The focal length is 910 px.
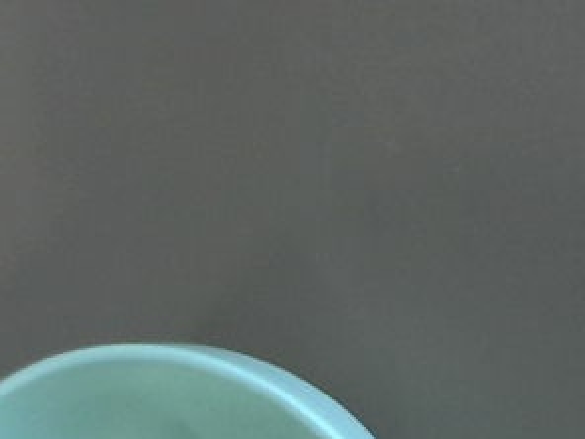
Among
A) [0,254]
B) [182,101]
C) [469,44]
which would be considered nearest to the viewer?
[469,44]

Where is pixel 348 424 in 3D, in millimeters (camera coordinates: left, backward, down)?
(-14, -226, 49)

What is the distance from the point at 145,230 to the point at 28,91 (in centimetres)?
5.5

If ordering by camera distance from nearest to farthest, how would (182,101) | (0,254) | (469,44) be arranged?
(469,44) < (182,101) < (0,254)

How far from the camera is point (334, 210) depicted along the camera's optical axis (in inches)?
9.70

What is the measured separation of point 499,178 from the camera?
230mm

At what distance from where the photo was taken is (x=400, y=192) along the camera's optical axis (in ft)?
0.787

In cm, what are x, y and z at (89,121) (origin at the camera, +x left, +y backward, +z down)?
(5.8, -27.0, -2.8)

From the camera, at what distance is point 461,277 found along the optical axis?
23.6cm

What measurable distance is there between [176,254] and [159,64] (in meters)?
0.054

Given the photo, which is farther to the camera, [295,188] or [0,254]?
[0,254]

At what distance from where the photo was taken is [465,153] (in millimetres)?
233

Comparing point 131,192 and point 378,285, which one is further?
point 131,192

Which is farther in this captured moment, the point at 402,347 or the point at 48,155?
the point at 48,155

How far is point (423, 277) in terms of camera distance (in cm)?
24.0

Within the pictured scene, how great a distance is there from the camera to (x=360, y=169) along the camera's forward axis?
24.3 centimetres

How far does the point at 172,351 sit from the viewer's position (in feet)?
0.719

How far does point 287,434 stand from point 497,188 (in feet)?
0.273

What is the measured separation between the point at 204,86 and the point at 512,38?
8.7 centimetres

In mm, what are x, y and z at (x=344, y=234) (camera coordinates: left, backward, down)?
(-14, -246, 4)

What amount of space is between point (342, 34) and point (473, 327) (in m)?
0.084

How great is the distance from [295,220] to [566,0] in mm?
92

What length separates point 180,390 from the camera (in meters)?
0.241
